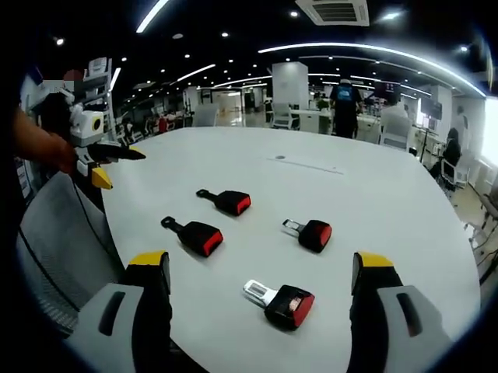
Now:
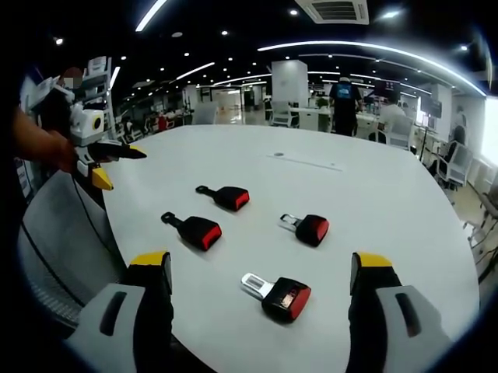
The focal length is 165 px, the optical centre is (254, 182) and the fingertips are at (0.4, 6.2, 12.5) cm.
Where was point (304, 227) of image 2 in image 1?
[307, 232]
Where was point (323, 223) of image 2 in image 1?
[326, 228]
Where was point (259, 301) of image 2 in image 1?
[262, 309]
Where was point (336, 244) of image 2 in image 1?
[339, 249]
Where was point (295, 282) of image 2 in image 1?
[298, 290]
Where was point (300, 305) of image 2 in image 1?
[303, 313]
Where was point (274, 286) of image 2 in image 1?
[277, 293]
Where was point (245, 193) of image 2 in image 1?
[246, 197]
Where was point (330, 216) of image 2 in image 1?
[332, 221]
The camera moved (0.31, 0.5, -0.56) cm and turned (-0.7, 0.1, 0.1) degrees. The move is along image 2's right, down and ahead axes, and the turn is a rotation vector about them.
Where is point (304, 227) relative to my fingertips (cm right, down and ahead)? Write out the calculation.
Match in image 1: (307, 232)
Lens distortion: small
Corrected for the turn = (307, 232) rotated by (0.7, -0.1, -0.1) degrees = (307, 230)
Shift in x = 307 - 304 = 3 px, too small to triangulate
Estimated depth ≈ 25.9 cm
Right of the camera ≈ 8.4 cm
Down from the camera ≈ 7.5 cm
From the fingertips = (right, down, depth) - fingertips = (8.4, 7.5, 25.9) - (0.4, 6.2, 12.5) = (8.0, 1.3, 13.4) cm
Would the fingertips close on that exact spot? no
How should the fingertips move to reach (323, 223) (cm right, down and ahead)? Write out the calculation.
Match in image 1: (326, 228)
Lens distortion: small
Corrected for the turn = (326, 228) rotated by (0.7, -0.1, -0.1) degrees = (325, 226)
Shift in y = 226 - 223 = 3 px, too small to triangulate
Estimated depth ≈ 25.9 cm
Right of the camera ≈ 11.8 cm
Down from the camera ≈ 7.0 cm
From the fingertips = (right, down, depth) - fingertips = (11.8, 7.0, 25.9) - (0.4, 6.2, 12.5) = (11.4, 0.8, 13.4) cm
Would the fingertips close on that exact spot? no
